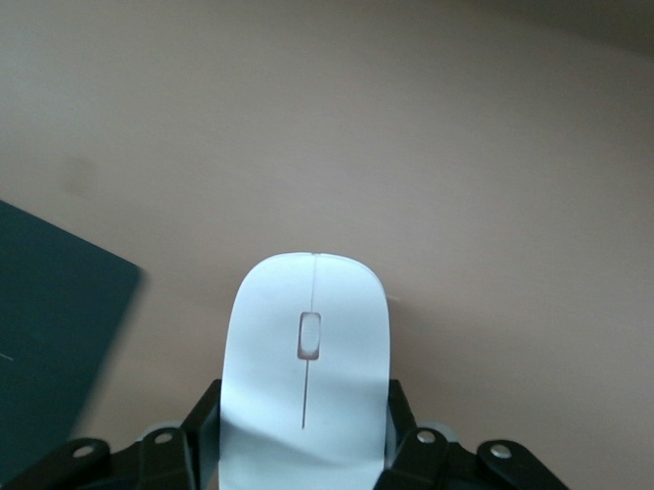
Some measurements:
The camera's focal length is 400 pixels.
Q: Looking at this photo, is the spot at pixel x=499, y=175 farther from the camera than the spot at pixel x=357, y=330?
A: yep
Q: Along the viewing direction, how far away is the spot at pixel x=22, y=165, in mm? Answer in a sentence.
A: The spot at pixel x=22, y=165 lies at roughly 316 mm from the camera.
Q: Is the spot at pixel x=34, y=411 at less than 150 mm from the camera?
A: nope
